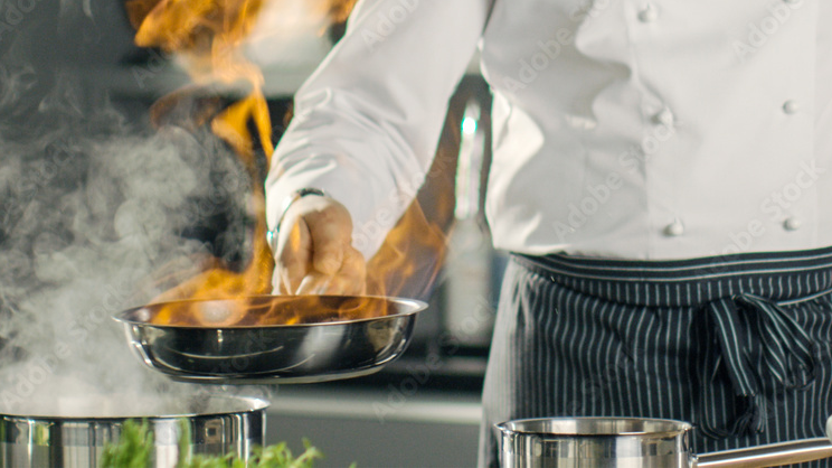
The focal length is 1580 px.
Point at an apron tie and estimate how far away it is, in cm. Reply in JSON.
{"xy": [749, 363], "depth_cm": 155.4}
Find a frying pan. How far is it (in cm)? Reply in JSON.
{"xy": [271, 336], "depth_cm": 126.5}
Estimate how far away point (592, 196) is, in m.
1.63
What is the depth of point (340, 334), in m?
1.27
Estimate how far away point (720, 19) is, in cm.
162.8
